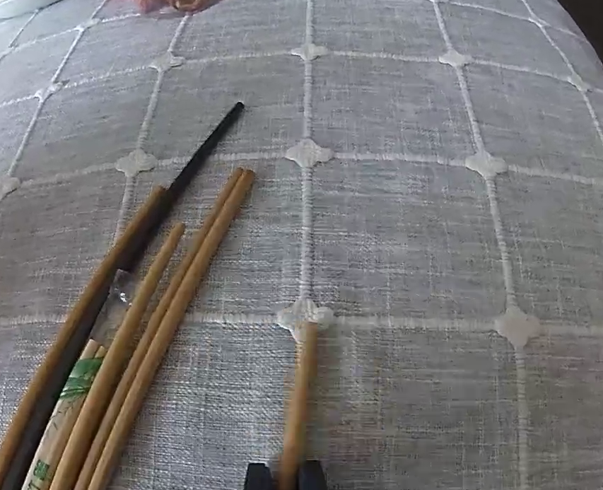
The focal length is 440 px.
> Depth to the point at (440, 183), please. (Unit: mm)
It's roughly 162mm from the lens.
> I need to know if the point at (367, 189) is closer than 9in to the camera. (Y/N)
Y
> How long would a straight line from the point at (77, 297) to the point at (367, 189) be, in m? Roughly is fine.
It comes to 0.11m.
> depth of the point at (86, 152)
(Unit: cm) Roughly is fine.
The camera is 18cm from the point at (86, 152).
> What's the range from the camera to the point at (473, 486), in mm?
I'd estimate 107mm.
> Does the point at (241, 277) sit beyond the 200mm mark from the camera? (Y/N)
N
